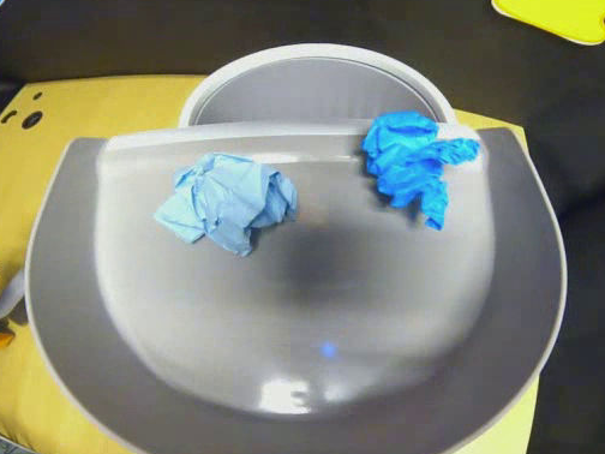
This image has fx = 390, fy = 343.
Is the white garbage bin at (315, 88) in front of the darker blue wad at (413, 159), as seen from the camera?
no
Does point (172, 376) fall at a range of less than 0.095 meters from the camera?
no
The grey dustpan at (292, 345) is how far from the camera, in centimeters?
15.4 centimeters
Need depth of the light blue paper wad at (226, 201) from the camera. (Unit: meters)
0.165 meters
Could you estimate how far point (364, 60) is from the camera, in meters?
0.358 meters
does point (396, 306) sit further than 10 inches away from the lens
no
